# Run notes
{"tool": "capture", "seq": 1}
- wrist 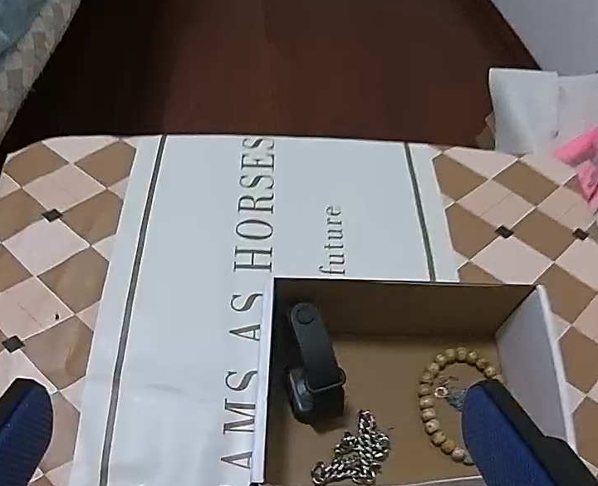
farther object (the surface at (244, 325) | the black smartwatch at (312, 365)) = surface at (244, 325)
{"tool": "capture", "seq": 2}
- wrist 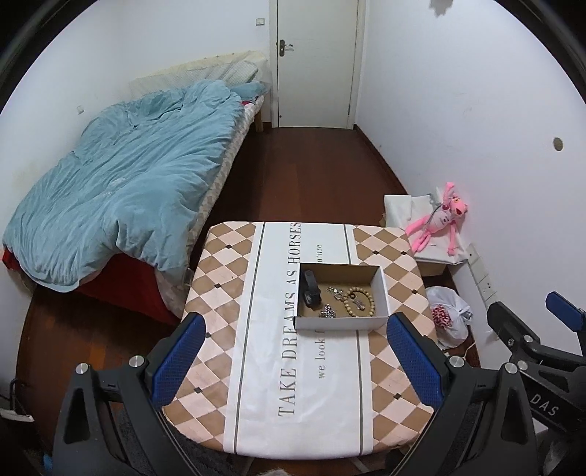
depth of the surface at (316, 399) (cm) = 34.5
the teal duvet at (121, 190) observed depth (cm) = 47.0
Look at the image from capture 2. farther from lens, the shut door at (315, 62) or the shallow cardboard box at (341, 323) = shut door
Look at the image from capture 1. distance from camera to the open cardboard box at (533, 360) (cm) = 30.4
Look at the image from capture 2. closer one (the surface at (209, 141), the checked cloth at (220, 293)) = checked cloth at (220, 293)
